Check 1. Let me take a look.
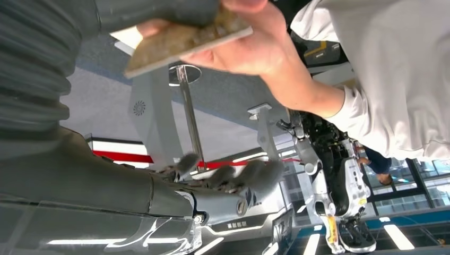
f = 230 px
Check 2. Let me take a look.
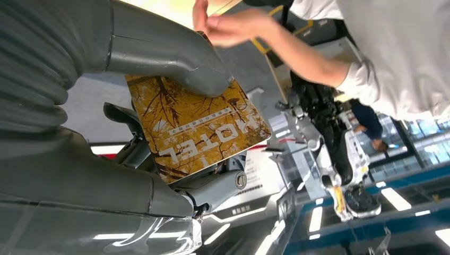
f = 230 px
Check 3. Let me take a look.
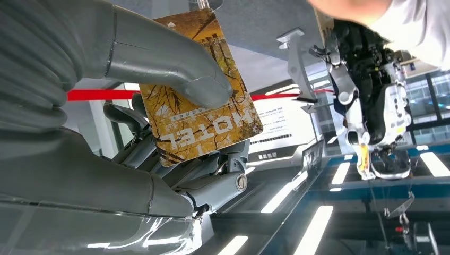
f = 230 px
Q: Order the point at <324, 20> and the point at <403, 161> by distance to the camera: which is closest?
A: In the comparison between the point at <324, 20> and the point at <403, 161>, the closer to the camera is the point at <403, 161>.
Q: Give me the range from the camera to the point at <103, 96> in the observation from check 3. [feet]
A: The image puts the point at <103, 96> in the observation from check 3 at a depth of 3.3 feet.
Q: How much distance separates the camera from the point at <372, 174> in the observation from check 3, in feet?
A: The scene depth at the point at <372, 174> in the observation from check 3 is 5.5 feet.
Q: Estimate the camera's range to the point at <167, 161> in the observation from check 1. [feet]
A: In camera coordinates, the point at <167, 161> in the observation from check 1 has a depth of 4.3 feet.
